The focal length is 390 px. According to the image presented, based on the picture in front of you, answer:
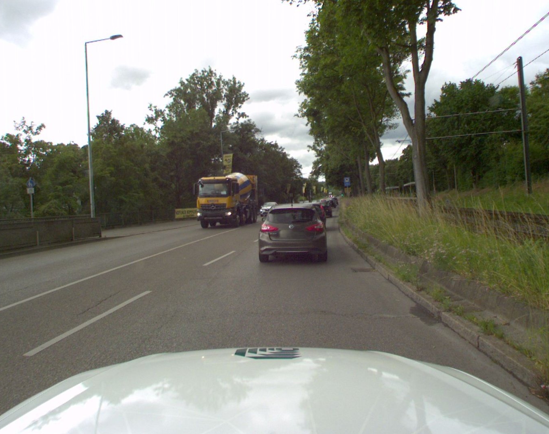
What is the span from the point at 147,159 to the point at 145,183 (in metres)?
2.50

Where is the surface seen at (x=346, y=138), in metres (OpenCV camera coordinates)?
(6.82, -7.42, 37.47)

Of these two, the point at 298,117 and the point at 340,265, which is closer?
the point at 340,265

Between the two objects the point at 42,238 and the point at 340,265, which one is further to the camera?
the point at 42,238

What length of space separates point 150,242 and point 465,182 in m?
43.4

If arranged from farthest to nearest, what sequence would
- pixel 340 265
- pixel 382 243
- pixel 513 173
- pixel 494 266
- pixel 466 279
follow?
pixel 513 173
pixel 382 243
pixel 340 265
pixel 466 279
pixel 494 266

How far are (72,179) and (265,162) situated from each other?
4297cm

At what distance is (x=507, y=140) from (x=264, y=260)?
41124mm

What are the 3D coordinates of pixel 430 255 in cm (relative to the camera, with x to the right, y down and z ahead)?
(252, 60, 650)

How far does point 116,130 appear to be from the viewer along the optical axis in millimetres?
36383

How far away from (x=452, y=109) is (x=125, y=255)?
42.2 m

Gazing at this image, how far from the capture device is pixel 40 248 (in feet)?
44.2

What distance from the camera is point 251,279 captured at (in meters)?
8.05

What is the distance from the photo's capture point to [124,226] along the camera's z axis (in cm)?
3010

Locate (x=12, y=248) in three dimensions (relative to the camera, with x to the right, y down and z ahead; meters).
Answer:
(-8.75, 1.03, 12.84)

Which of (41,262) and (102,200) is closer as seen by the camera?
(41,262)

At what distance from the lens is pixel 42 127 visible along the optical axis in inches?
1134

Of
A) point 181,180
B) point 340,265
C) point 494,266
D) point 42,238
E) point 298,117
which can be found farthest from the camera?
point 181,180

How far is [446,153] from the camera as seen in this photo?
4635 cm

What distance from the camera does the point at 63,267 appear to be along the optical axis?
32.4 ft

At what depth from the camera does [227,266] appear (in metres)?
9.69

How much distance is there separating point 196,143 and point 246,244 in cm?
3126

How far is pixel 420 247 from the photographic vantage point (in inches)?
298
